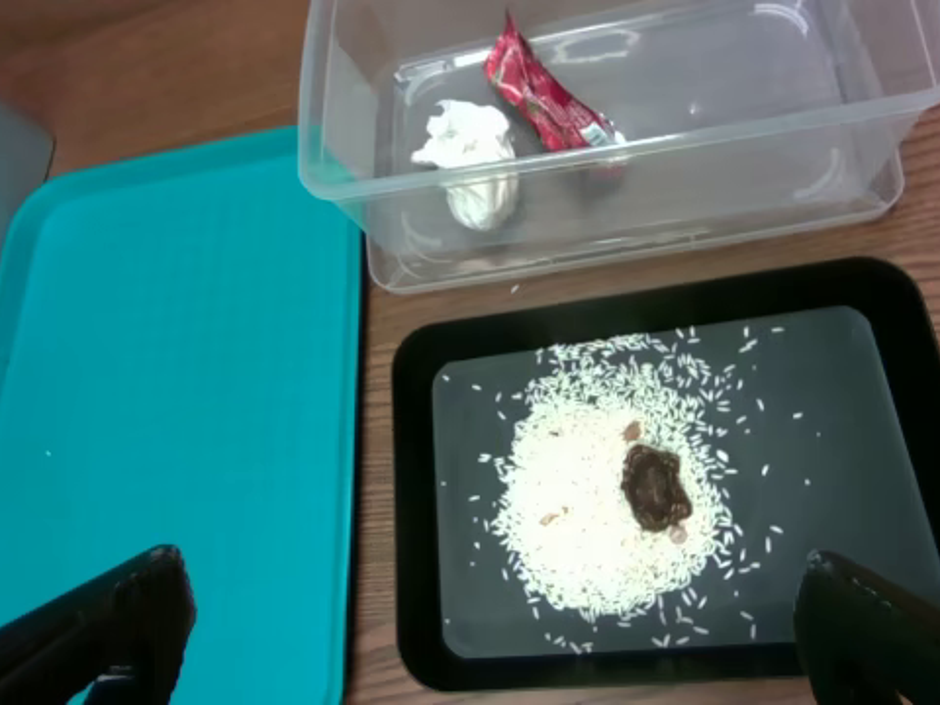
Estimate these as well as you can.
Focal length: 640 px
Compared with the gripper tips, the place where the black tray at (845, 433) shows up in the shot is higher.
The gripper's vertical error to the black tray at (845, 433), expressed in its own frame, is 10.3cm down.
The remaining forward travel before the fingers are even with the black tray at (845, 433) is 20.8cm.
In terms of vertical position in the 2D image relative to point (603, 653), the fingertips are further up.
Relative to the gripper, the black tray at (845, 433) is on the right.
